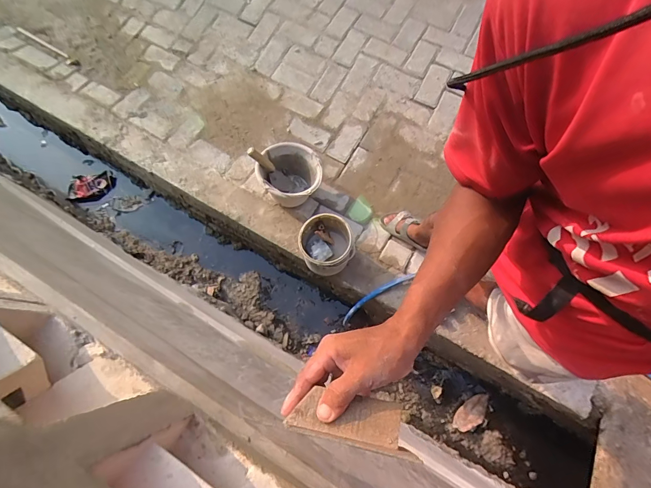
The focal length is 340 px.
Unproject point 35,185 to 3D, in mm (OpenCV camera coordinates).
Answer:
(-1356, -274, 1595)

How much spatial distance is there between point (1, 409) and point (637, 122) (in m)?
0.413

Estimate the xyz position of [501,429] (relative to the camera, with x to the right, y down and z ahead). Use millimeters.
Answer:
(704, 744, 1365)

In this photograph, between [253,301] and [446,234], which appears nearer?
[446,234]

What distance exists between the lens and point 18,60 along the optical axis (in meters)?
1.448

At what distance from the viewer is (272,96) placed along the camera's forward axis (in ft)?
4.783

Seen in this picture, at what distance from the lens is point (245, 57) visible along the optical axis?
146.9cm

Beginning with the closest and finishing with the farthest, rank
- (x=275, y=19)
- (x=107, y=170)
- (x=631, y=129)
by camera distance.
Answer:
(x=631, y=129) < (x=275, y=19) < (x=107, y=170)

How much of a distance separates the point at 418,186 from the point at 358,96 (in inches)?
17.94

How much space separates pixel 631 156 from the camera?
206mm

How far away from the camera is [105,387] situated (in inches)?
13.64

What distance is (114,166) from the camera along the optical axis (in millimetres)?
1626

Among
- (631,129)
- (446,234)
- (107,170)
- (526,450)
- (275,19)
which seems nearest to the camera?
(631,129)

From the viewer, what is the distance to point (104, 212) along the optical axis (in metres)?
1.609

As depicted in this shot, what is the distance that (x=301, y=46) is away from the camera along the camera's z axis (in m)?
1.462

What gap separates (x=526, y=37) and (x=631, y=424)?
4.269ft

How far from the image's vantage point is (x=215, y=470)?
0.341m

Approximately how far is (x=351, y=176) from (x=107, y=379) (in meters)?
1.145

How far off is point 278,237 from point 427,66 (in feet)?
3.105

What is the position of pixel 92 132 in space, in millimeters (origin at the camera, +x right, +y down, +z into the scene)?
(-956, -459, 1400)

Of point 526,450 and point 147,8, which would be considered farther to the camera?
point 147,8

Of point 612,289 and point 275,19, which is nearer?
point 612,289

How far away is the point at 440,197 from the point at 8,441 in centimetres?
132.0
